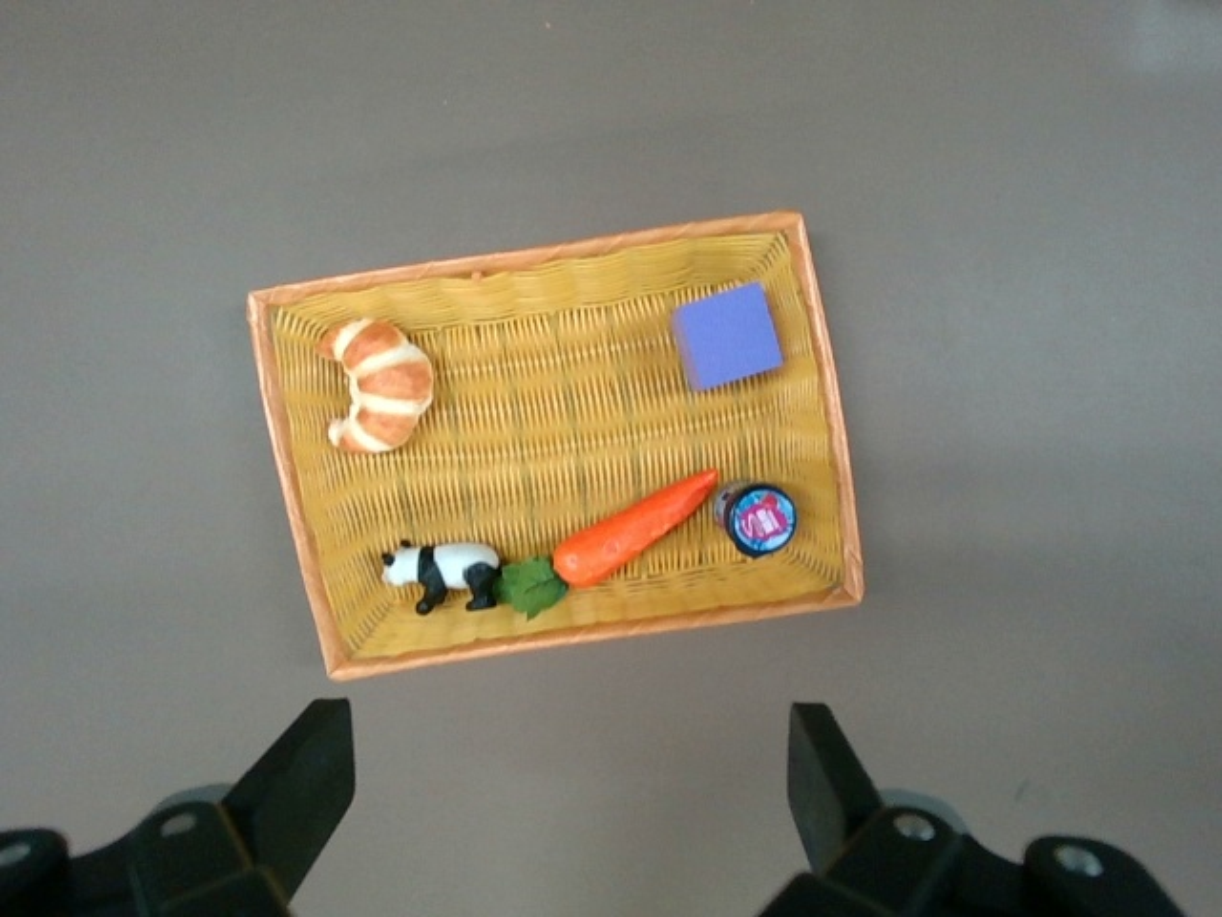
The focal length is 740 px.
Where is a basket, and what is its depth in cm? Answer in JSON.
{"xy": [566, 415], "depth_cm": 57.8}
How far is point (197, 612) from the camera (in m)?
0.59
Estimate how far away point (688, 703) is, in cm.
59.7
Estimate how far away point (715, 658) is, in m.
0.60
